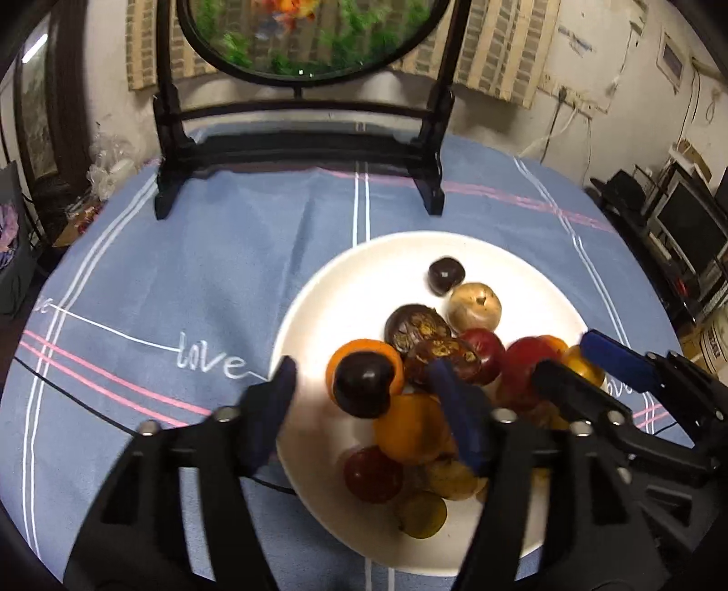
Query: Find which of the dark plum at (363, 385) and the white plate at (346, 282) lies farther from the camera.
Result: the white plate
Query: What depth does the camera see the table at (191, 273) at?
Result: 21 cm
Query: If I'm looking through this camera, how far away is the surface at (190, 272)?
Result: 21 cm
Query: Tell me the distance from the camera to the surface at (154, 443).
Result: 5 cm
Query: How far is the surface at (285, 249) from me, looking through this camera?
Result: 24 cm
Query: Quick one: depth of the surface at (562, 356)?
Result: 14 cm
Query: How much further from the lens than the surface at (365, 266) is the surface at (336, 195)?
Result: 10 cm
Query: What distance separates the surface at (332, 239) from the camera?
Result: 26 cm
